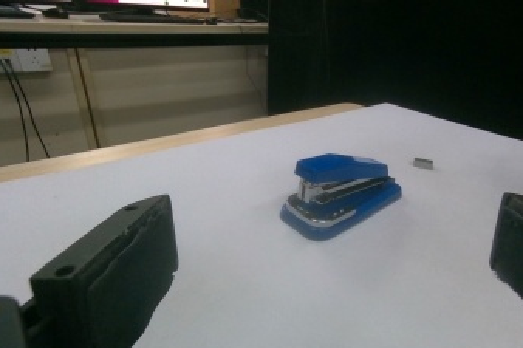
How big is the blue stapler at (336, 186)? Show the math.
Real size ≈ 10.8 cm
Edges: (282, 219), (377, 162)
Apparent size = √((377 − 282)² + (219 − 162)²) = 111 px
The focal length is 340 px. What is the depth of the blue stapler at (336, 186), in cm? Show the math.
Depth = focal length × real size ÷ apparent size = 340 × 10.8 ÷ 111 = 33.1 cm
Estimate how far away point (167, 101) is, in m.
1.54
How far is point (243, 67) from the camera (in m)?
1.76
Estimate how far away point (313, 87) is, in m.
1.39
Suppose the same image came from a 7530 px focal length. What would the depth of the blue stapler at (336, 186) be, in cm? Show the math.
Depth = focal length × real size ÷ apparent size = 7530 × 10.8 ÷ 111 = 732.6 cm
